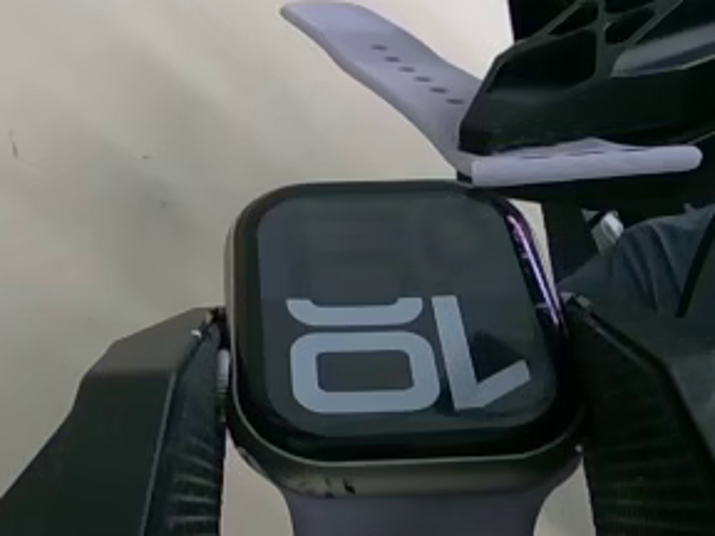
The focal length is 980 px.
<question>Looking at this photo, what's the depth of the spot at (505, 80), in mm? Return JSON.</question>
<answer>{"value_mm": 123}</answer>
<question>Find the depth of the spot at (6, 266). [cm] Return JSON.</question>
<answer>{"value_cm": 18.0}</answer>
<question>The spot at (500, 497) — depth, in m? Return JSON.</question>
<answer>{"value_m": 0.092}</answer>
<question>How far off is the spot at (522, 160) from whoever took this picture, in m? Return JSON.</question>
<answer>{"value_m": 0.119}</answer>
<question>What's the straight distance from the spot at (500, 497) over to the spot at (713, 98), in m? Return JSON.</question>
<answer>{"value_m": 0.071}</answer>
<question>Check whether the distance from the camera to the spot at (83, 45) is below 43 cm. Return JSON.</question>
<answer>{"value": true}</answer>
